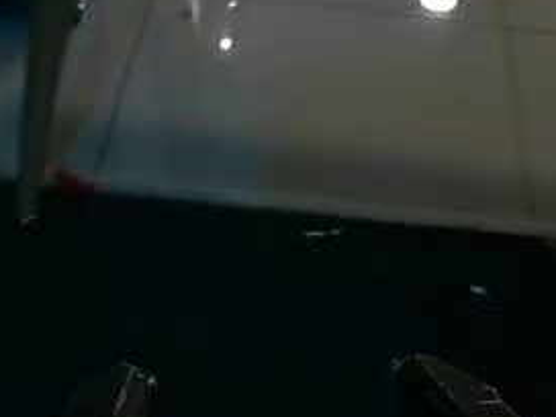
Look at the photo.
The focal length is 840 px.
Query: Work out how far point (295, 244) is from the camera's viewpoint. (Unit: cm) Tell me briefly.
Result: 100.9 cm.
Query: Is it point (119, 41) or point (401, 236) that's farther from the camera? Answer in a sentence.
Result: Point (119, 41) is the more distant one.
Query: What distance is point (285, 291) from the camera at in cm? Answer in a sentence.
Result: The depth is 96.0 cm.
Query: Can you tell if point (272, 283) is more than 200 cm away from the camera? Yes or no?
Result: No.
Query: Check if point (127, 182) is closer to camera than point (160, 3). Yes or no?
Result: Yes.
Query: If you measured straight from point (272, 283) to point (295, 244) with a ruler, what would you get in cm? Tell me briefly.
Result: Just about 6.7 cm.
